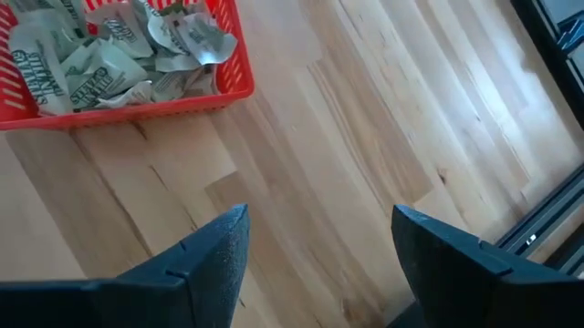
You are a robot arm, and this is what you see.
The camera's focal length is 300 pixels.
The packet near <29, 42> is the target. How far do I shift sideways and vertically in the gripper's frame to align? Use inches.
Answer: left 6.9 inches, up 2.5 inches
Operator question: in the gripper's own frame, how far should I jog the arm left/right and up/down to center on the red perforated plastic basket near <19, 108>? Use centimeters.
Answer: left 18.4 centimeters, up 2.4 centimeters
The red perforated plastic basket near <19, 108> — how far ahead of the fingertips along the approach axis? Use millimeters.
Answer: 88 millimeters
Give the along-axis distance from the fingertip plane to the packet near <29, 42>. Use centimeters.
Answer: 9.9 centimeters
